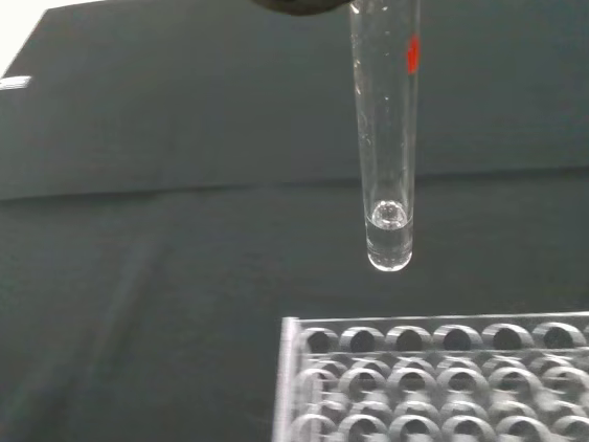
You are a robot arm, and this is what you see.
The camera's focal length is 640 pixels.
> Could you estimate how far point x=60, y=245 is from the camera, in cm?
Looks like 53.1 cm.
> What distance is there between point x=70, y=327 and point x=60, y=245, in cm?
8.9 cm or so.
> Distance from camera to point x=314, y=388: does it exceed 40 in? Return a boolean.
false
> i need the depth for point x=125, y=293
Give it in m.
The depth is 0.483 m.
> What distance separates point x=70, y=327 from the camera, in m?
I'd say 0.471 m.
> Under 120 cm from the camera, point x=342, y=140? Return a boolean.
true
